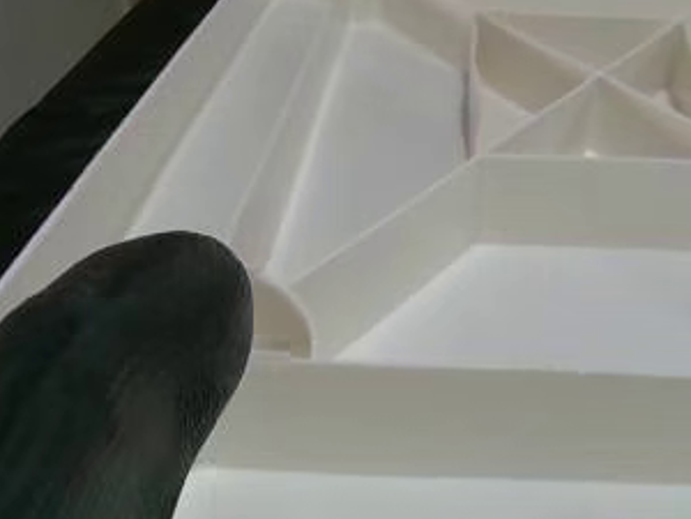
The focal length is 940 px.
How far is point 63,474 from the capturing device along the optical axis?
0.07m

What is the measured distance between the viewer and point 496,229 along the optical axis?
0.833ft

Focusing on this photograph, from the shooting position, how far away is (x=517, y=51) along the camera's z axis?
0.34 meters

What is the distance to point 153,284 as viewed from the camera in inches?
3.36

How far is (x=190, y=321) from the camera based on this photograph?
0.288ft

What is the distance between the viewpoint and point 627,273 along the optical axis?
246mm

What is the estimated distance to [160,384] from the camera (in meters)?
0.08
